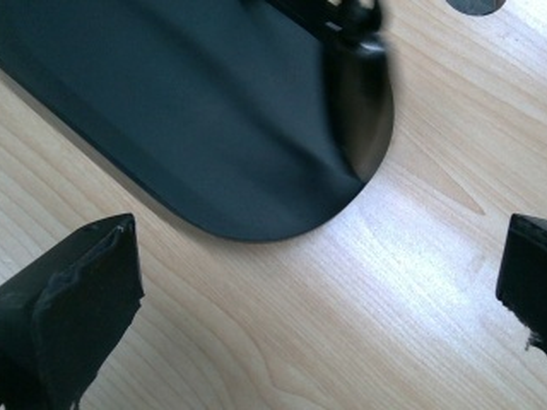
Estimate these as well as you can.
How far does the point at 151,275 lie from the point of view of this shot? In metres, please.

The camera is 0.223 m from the point at 151,275.

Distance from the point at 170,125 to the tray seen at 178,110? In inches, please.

~0.5 in

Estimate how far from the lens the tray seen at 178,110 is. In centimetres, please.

About 24.1 cm.

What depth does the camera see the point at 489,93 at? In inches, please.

Estimated at 9.6 in.

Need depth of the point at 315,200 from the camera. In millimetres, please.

Roughly 229 mm from the viewpoint.

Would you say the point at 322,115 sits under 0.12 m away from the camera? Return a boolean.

False

